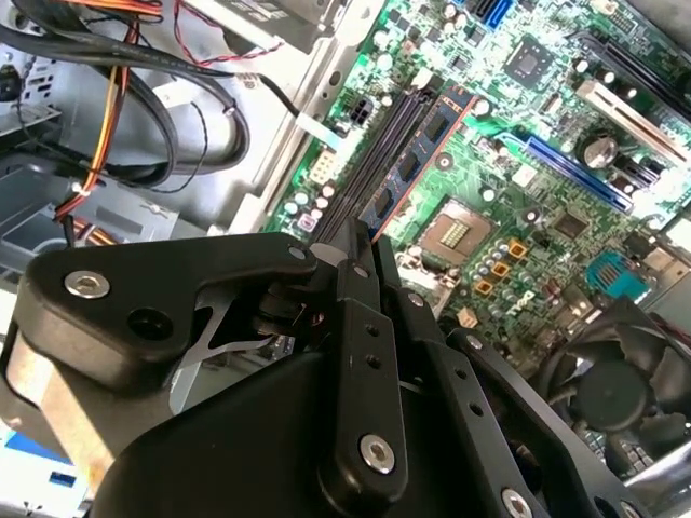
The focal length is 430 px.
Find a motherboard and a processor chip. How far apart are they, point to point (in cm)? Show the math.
Motherboard: at (514, 132), depth: about 26.6 cm
Processor chip: at (526, 67), depth: about 24.7 cm
Difference in the image plane: about 3.2 cm
Depth difference = 26.6 - 24.7 = 1.9 cm
Distance = sqrt(difference in the image plane^2 + depth difference^2) = sqrt(3.2^2 + 1.9^2) = 3.7 cm
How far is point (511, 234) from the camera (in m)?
0.304
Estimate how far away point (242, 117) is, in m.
0.264
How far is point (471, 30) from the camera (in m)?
0.237
